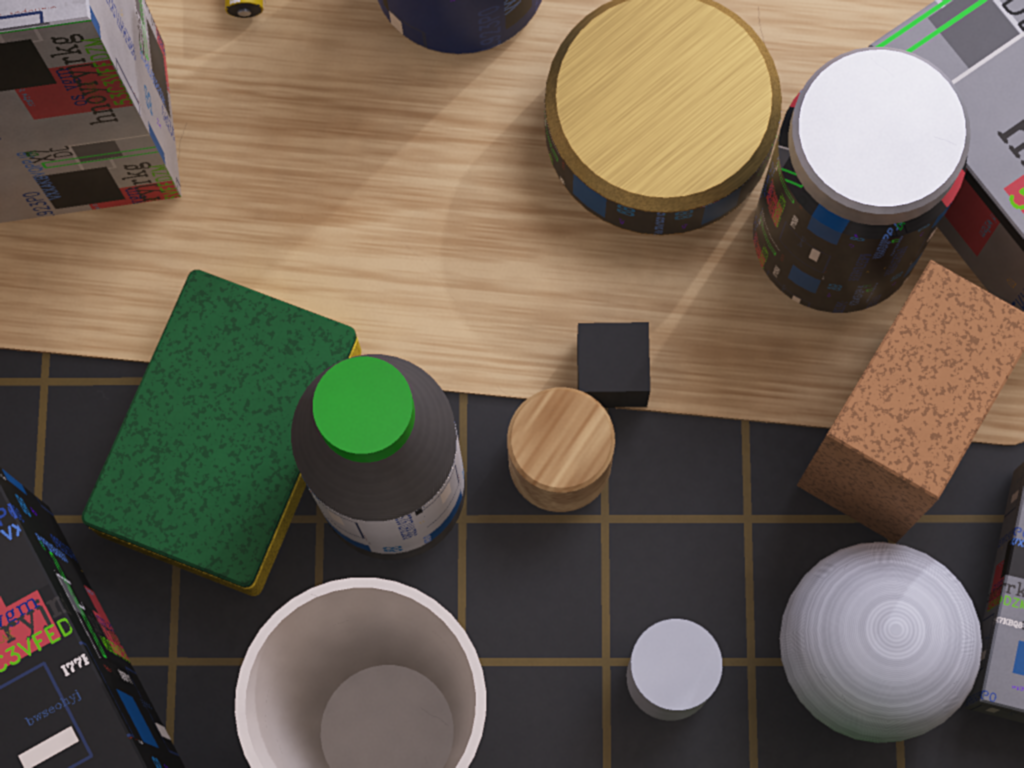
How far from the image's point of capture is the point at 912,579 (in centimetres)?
68.8

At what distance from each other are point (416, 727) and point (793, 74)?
0.279 meters

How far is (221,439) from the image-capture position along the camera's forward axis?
736 mm

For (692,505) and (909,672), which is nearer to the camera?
(909,672)

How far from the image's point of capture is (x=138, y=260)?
780mm

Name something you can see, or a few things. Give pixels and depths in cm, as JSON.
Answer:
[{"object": "ball", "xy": [880, 642], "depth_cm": 67.9}, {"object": "jar", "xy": [860, 178], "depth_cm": 66.5}]

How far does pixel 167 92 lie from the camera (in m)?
0.788

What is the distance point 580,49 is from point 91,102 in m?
0.179

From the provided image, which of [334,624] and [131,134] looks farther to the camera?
[131,134]

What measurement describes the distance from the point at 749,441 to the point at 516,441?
9.3 cm

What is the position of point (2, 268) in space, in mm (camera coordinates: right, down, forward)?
(-188, -43, 780)

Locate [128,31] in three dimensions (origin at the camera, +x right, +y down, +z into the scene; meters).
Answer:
(-0.128, -0.118, 0.706)

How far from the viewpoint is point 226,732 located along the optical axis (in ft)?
2.429

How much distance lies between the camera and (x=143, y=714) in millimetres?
706

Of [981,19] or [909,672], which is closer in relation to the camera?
[909,672]

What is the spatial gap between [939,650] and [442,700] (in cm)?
17.3

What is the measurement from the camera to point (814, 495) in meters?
0.754

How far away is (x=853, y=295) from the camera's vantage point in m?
0.743
